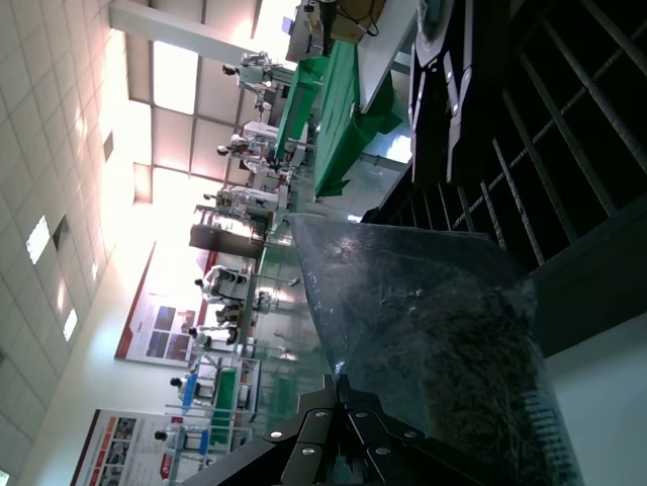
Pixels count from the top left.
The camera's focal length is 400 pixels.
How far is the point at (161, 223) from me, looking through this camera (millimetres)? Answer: 8322 millimetres
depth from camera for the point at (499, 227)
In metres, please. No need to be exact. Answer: 0.43 metres
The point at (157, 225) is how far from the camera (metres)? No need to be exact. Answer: 8.29 metres
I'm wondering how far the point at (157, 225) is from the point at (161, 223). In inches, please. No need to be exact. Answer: 4 inches
